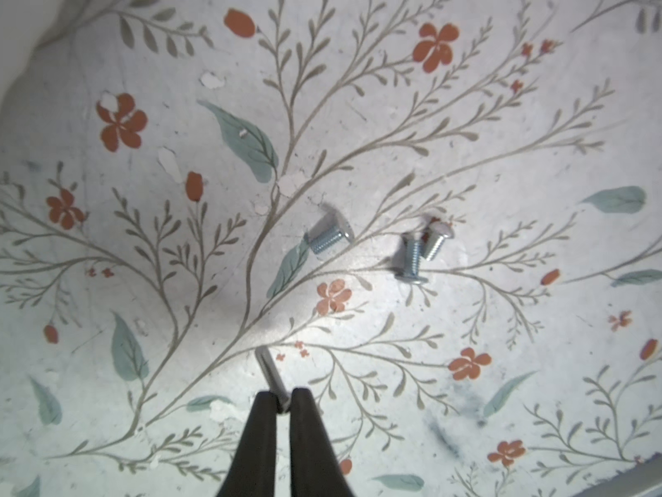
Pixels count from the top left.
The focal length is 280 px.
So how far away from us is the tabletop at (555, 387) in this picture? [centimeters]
15.1cm
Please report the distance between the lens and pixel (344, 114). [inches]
3.7in
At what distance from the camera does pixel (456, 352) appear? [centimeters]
13.4cm
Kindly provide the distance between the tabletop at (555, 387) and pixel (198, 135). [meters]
0.190m
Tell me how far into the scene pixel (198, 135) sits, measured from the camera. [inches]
3.4in
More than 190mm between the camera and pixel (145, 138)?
no
